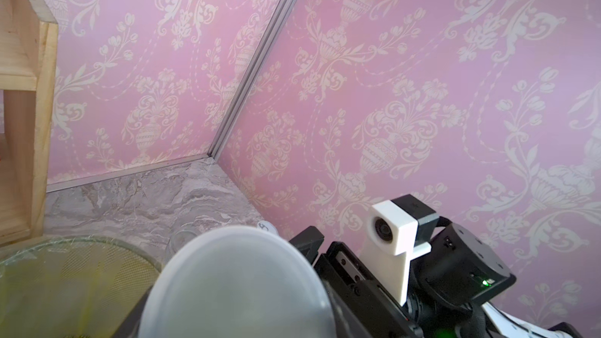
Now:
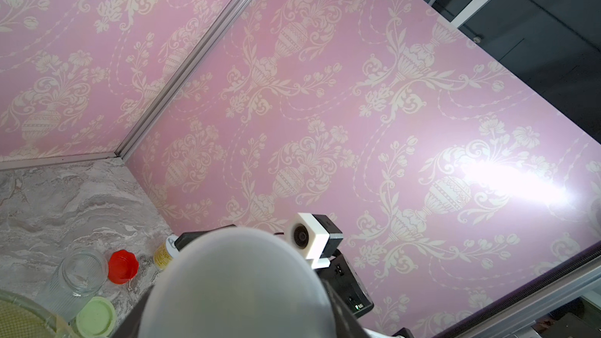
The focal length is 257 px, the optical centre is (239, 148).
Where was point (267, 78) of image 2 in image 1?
[337, 50]
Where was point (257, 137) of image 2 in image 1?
[335, 114]
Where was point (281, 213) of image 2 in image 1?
[374, 191]
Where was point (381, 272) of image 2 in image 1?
[526, 251]
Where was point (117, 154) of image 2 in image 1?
[209, 155]
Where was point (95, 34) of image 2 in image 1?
[174, 51]
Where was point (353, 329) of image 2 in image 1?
on the gripper
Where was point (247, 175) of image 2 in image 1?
[330, 155]
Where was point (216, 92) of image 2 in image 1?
[287, 78]
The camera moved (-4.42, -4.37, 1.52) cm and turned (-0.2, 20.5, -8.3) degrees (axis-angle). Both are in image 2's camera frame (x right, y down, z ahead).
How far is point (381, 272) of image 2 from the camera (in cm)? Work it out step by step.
Match in image 1: (526, 251)
Lens distortion: small, but non-square pixels can throw off triangulation
Depth by eye ≈ 69.9 cm
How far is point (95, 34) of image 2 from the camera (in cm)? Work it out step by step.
Match in image 1: (174, 51)
Lens distortion: small, but non-square pixels can throw off triangulation
Depth by eye ≈ 55.3 cm
